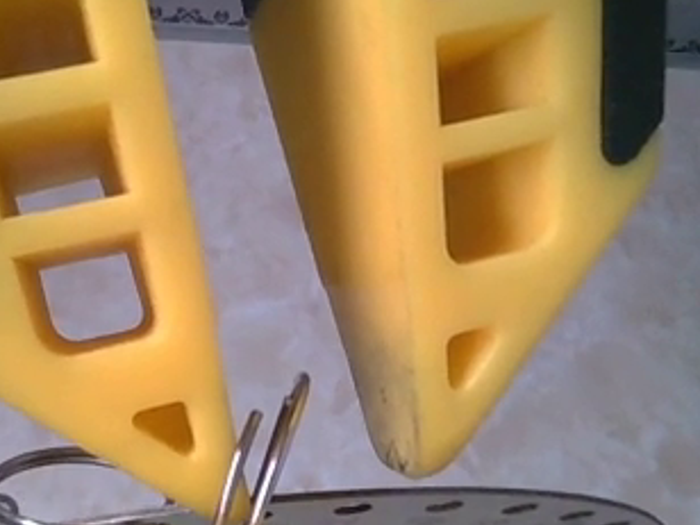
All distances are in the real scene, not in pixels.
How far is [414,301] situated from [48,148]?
1.41 inches

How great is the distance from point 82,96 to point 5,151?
0.034 ft

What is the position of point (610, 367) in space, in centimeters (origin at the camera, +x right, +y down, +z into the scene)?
(17.2, 7.0, 63.6)

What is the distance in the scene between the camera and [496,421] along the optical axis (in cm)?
59.7

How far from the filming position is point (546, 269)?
0.287 ft

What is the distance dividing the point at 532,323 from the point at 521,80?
0.075 ft

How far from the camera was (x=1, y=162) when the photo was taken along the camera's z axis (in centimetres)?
7.6

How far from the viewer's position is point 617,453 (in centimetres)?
60.3

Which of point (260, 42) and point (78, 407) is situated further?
point (260, 42)

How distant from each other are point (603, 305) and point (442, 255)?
603 mm

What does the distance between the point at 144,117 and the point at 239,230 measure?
0.563 m

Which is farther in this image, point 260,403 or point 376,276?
point 260,403

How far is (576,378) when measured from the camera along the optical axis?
626 millimetres

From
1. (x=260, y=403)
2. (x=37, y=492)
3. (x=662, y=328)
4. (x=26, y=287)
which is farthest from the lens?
(x=662, y=328)

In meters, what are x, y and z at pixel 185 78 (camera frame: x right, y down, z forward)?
(-0.130, -0.146, 0.695)

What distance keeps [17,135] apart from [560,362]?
0.588 m

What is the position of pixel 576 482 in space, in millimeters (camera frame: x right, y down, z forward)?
(138, 137, 586)

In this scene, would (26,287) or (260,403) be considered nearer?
(26,287)

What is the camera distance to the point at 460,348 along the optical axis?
90mm

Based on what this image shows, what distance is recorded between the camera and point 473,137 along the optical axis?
0.267 ft

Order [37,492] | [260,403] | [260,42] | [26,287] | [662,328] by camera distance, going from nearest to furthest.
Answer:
[26,287], [260,42], [37,492], [260,403], [662,328]

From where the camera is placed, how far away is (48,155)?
3.10 inches

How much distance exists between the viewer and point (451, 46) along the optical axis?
0.270ft
